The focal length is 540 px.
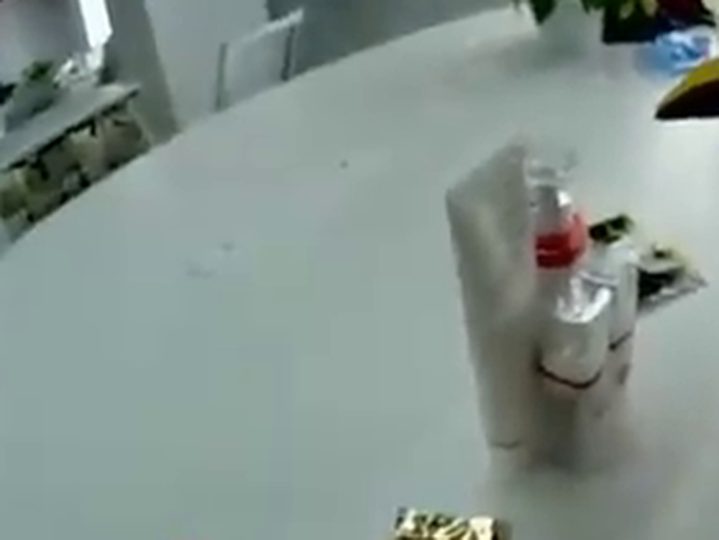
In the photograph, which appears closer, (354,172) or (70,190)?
(354,172)

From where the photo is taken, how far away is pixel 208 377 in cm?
43.0

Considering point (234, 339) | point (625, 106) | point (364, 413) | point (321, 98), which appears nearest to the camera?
point (364, 413)

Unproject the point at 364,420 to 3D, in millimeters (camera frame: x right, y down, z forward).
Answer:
(2, 99, 351)

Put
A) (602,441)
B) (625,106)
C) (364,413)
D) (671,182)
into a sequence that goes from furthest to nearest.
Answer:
(625,106) → (671,182) → (364,413) → (602,441)

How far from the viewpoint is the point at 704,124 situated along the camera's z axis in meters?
0.625

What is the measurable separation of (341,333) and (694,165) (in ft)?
1.454

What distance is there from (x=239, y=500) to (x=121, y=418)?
0.159 meters

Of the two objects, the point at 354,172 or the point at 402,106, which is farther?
the point at 402,106

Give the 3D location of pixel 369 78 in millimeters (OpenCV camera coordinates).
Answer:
(6, -402, 1096)

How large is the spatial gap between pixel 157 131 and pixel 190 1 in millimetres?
731

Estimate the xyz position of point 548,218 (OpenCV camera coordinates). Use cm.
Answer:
(8.7, -2.5, 24.1)

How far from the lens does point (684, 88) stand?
0.717 feet

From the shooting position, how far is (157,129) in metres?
2.763

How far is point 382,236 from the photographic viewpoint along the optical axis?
535 millimetres

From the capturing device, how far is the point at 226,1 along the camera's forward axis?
2.514 metres

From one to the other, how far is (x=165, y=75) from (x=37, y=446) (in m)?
2.405

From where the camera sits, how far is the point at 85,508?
1.137 ft

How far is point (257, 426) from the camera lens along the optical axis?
0.373 metres

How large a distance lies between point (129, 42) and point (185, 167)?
212.0 centimetres

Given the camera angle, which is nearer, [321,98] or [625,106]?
[625,106]

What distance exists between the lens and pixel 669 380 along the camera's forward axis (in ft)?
1.006

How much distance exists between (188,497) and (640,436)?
0.977 feet
